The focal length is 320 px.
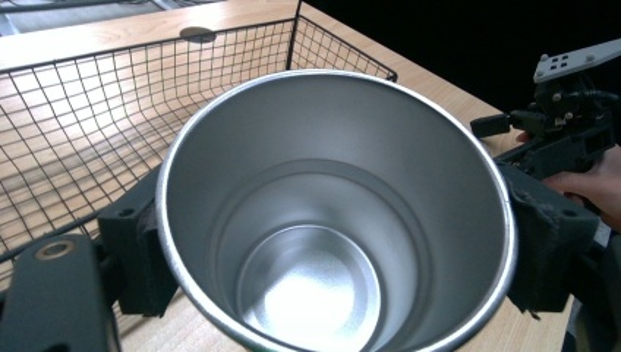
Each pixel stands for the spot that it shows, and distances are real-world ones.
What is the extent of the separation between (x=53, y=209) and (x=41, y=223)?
1.3 centimetres

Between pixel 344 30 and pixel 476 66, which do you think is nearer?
pixel 344 30

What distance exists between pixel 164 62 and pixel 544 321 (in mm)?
458

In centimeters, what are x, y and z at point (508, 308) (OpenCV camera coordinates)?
(15.5, 10.4, 24.7)

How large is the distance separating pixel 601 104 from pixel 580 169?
57 millimetres

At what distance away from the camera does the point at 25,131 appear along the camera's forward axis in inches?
10.91

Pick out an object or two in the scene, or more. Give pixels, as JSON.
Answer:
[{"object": "cup", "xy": [330, 220]}, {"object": "basket mesh", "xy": [88, 116]}]

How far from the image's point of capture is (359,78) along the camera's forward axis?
0.305 feet

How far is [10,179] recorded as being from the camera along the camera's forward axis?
0.24 m

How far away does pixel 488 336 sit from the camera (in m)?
0.23

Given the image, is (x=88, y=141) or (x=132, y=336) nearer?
(x=132, y=336)

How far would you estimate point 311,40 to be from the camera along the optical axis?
0.49m

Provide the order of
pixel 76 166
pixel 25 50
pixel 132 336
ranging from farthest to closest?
pixel 25 50, pixel 76 166, pixel 132 336

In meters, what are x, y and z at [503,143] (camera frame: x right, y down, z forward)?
(0.246, -0.043, 0.404)

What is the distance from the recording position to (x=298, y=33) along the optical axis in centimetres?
50.3

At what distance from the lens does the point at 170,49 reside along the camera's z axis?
407 mm

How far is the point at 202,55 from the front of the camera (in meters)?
0.41

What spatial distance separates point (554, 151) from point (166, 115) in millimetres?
364
